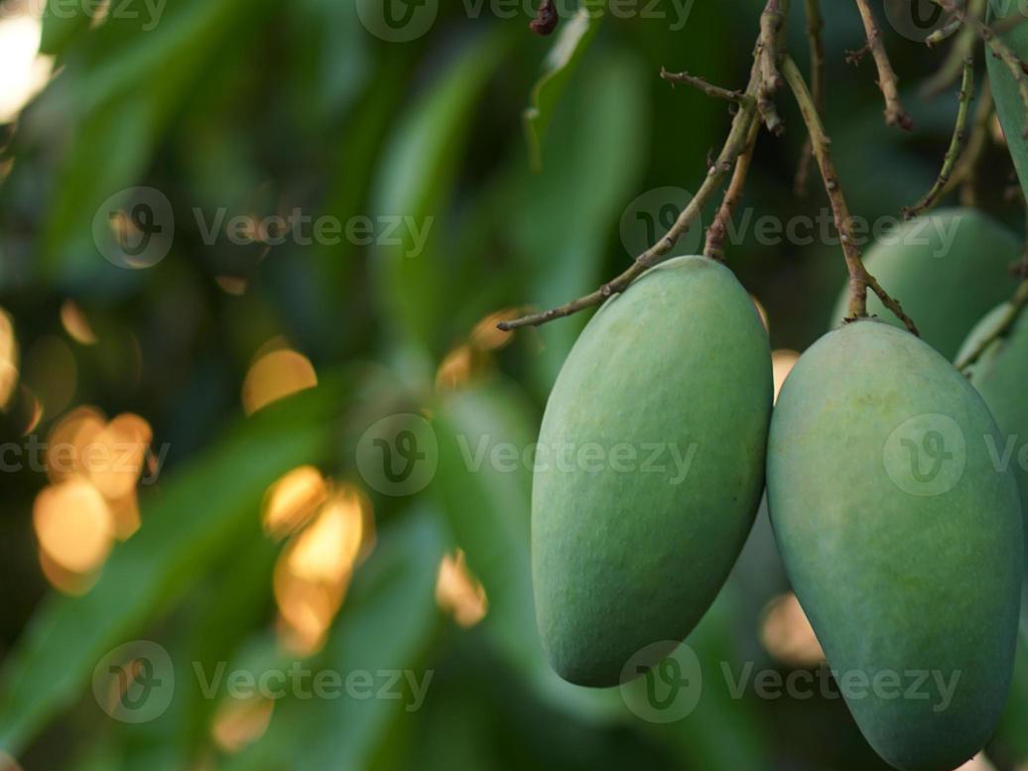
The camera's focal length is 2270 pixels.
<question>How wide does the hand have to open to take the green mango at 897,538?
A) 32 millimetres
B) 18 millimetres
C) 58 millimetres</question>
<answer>C</answer>
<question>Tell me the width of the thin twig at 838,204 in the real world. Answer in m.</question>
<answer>0.004 metres</answer>
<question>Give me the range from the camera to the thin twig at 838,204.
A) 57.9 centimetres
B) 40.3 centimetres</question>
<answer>A</answer>
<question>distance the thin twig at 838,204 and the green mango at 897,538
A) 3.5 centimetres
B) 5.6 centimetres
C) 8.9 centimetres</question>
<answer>C</answer>
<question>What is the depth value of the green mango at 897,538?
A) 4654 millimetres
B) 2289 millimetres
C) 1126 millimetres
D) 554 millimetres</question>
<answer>D</answer>
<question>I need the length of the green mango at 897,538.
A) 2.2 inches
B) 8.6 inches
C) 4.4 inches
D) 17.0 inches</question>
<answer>C</answer>
